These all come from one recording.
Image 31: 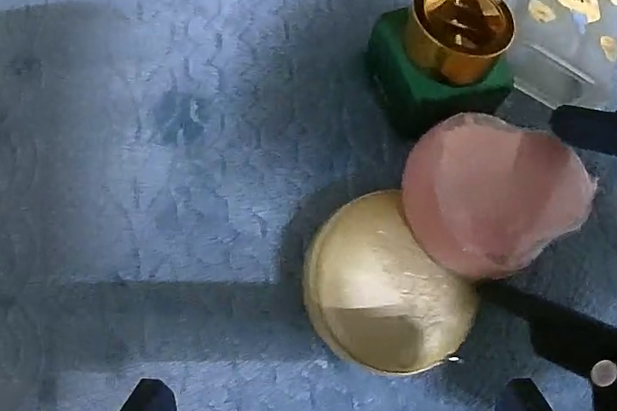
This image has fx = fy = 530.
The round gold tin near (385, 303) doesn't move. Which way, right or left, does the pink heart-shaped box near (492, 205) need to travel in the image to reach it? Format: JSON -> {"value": "left"}
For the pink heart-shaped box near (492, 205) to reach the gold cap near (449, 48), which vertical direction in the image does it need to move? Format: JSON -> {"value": "up"}
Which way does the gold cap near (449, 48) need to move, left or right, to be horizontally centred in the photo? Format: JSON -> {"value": "left"}
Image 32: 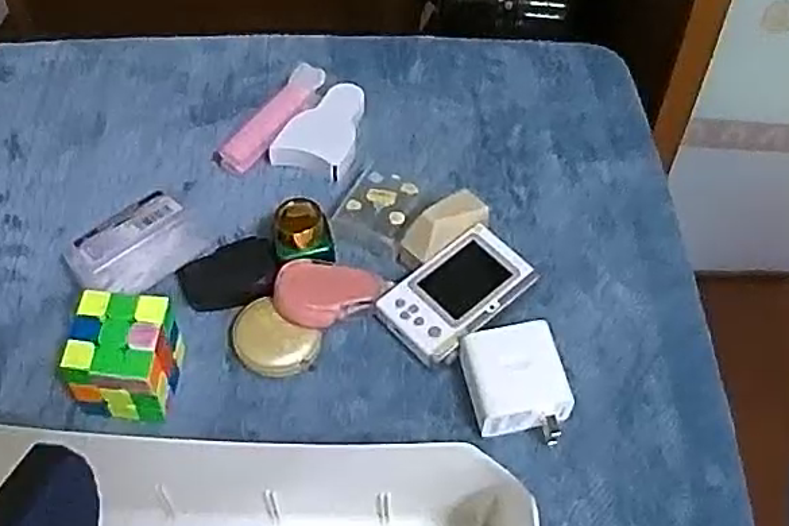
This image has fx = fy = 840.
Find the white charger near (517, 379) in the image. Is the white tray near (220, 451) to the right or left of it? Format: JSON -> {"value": "left"}
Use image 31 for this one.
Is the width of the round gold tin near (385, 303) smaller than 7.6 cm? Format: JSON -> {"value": true}
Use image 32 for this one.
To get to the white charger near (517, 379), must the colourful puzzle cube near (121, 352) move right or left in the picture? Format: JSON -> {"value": "right"}
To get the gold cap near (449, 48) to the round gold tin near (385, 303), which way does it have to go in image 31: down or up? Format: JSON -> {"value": "down"}
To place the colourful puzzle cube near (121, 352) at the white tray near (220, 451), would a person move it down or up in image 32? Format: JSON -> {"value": "down"}
